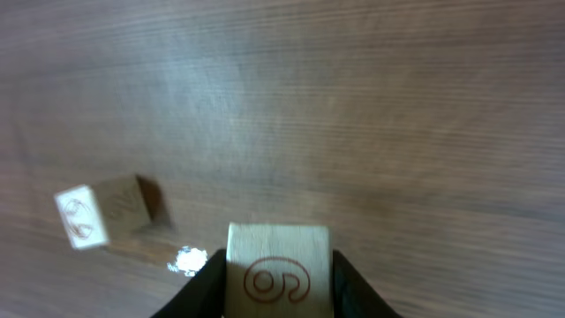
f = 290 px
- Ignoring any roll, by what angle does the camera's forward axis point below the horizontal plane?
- 69°.
